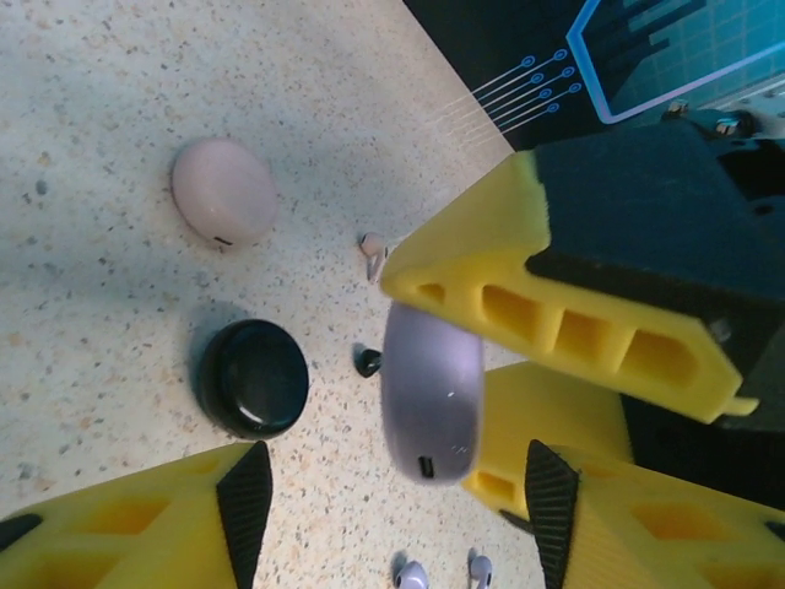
- Could you tell me the width of the pink case at pixel column 223, row 190? [cm] Digits only.
= 4.9
- Judging by the image, how wide do you think the black case at pixel column 254, row 378 is? [cm] Digits only.
= 4.7
- Of the pink case at pixel column 223, row 190 and the black earbud at pixel column 367, row 363, which lies nearer to the camera?
= pink case
- Give me the width of the lavender case at pixel column 429, row 393, please. [cm] Digits only.
= 2.0
- How long is the lavender case at pixel column 429, row 393 in actual size? [cm] Digits only.
= 3.5
- Which one is less deep in the scene, the lavender case at pixel column 429, row 393 or the black case at pixel column 254, row 378?
= lavender case
- How far off is the desk at pixel column 98, row 74 from whoever took this picture? [cm] Digits only.
= 18.7
